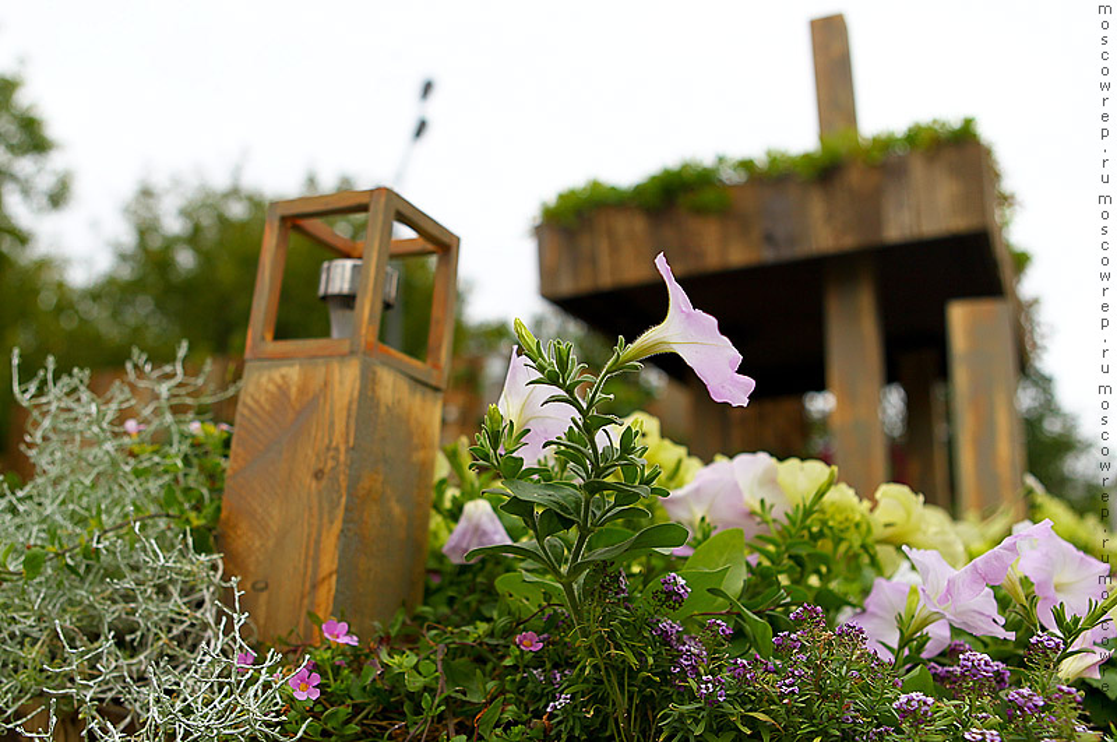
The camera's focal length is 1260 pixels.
The estimated width of the wooden post at x=849, y=296 is 0.3 feet.
The wooden post at x=849, y=296 lies at roughly 7.9 feet from the camera.
Taking depth into account, the wooden post at x=849, y=296 and the wooden planter box at x=825, y=301 are 0.2 feet apart.
